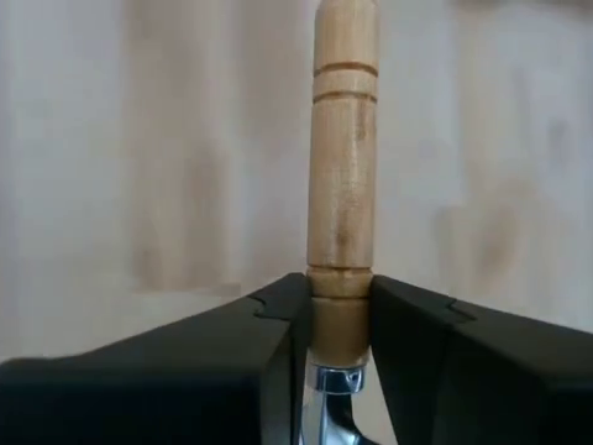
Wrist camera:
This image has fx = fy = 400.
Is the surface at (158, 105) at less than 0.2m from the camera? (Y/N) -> Y.
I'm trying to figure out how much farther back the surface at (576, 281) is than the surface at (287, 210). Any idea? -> 0.066m.
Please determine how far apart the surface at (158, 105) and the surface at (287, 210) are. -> 0.072m.
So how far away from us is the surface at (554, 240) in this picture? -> 0.249m.
